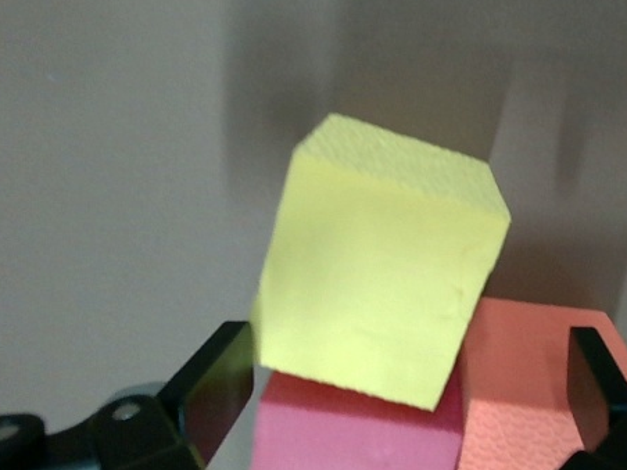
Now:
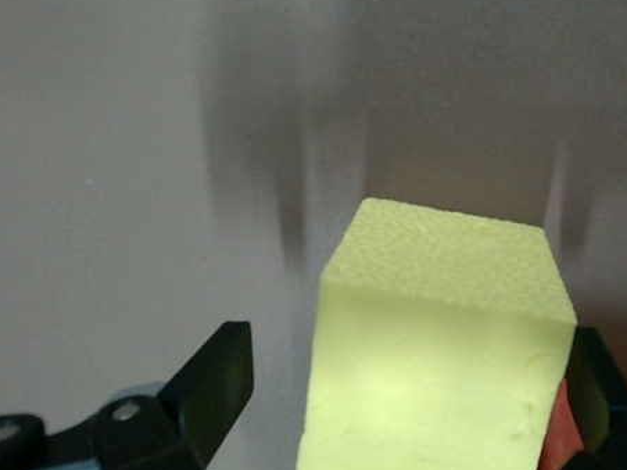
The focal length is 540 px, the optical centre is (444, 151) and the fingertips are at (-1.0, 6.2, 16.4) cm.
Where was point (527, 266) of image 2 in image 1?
[472, 182]
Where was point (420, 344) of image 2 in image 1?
[373, 224]
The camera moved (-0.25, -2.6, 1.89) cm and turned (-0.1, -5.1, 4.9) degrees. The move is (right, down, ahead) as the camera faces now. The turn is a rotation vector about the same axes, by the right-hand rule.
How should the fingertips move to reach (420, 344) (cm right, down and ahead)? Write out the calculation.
Same point in image 1: (373, 224)
Lens distortion: small
With the camera's turn undone = (373, 224) rotated by (0.1, 5.1, -4.9) degrees = (428, 226)
Disparity in y = 226 - 344 = -118 px
Pixels from centre = 226 - 151 = 75 px
Depth = (focal length * move down - pixels from centre * move ahead) / disparity = (540 * (-2.6) - 75 * 1.89) / (-118) = (-1404 - 141.75) / (-118) = -1545.75 / (-118) = 13.1 cm
Right of the camera = (x - centre x) * depth / focal length = (420 - 444) * 13.1 / 540 = -0.6 cm
Down from the camera = (y - centre y) * depth / focal length = (344 - 151) * 13.1 / 540 = 4.7 cm
Offset = (right, down, depth) - fingertips = (-0.6, 4.7, 13.1) - (-1.0, 6.2, 16.4) = (0.4, -1.5, -3.3) cm
Is that point where the fingertips would close? maybe
